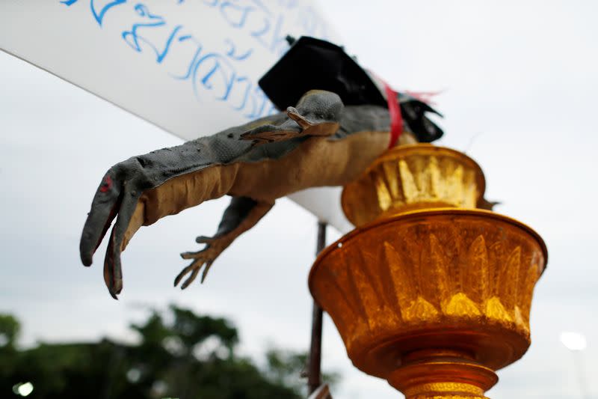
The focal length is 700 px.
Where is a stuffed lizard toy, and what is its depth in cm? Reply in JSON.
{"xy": [256, 157], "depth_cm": 72.1}
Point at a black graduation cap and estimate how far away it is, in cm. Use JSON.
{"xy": [338, 81], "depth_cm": 84.7}
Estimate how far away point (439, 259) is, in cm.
74.0
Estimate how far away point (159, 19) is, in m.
0.84
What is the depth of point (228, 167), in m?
0.70
